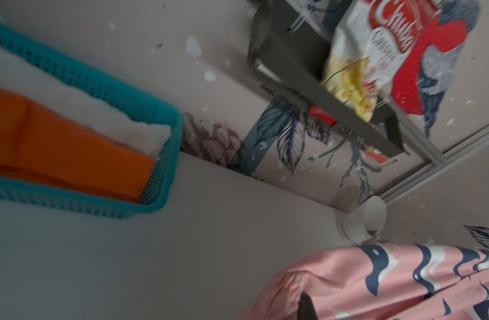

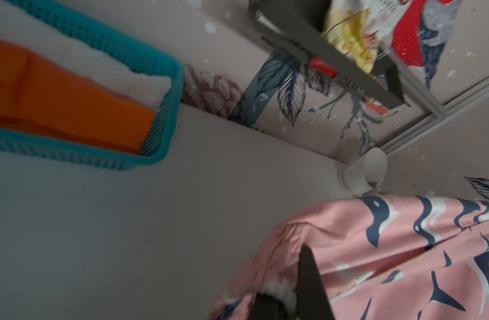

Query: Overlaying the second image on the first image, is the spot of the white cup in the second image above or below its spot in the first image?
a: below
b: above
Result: b
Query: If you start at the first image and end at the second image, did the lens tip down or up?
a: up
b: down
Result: b
